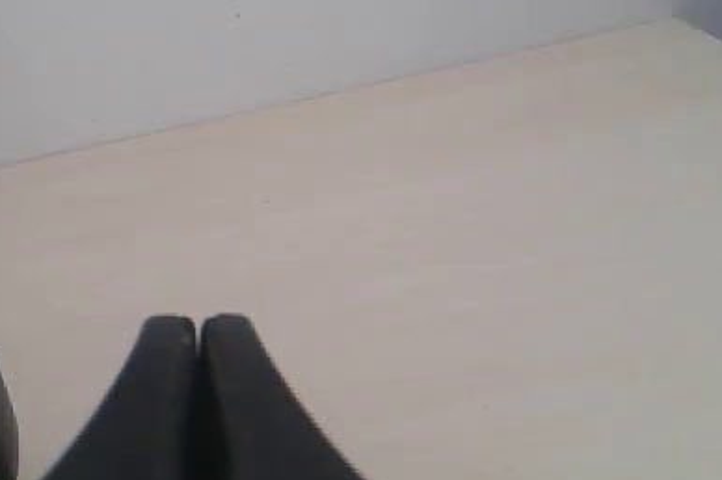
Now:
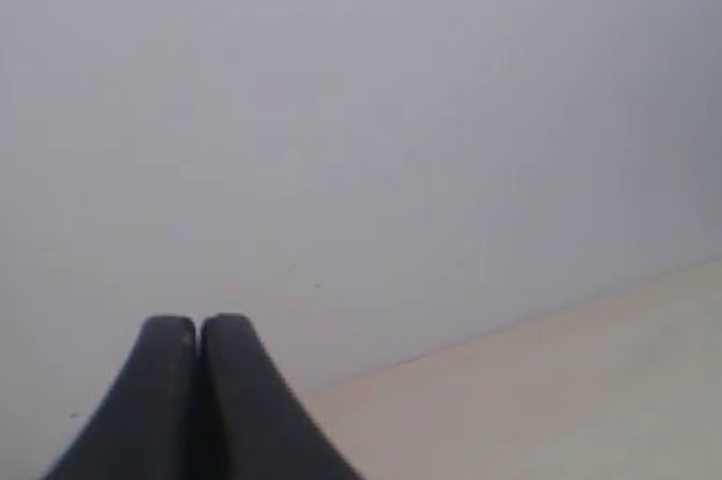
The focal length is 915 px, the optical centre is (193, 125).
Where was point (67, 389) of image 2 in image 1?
out of view
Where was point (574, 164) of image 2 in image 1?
out of view
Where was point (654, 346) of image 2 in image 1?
[546, 99]
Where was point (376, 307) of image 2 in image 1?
[287, 41]
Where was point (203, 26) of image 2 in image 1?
out of view
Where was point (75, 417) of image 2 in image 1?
out of view
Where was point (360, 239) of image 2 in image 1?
out of view
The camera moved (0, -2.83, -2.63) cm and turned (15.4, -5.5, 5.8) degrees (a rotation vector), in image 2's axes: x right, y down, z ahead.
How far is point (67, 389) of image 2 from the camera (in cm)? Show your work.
In image 1: out of view, so can't triangulate
Depth by eye ≈ 70.1 cm
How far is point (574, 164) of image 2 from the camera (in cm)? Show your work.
In image 1: out of view, so can't triangulate
Depth by eye ≈ 66.5 cm
